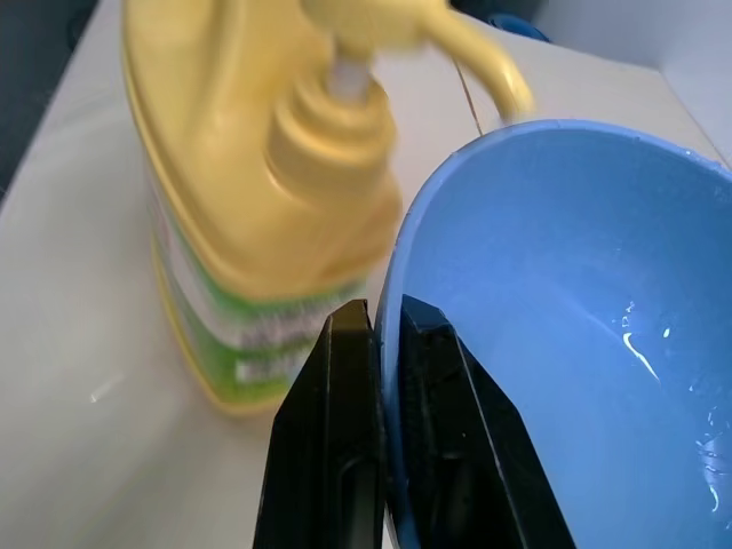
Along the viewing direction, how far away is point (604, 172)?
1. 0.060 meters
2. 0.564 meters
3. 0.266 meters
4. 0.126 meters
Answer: 4. 0.126 meters
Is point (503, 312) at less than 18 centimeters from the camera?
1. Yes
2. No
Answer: 1. Yes
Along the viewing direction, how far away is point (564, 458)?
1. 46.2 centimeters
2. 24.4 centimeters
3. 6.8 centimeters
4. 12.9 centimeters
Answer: 4. 12.9 centimeters
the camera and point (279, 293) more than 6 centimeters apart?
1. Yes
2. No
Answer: 1. Yes
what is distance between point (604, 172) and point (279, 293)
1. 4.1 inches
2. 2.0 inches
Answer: 1. 4.1 inches
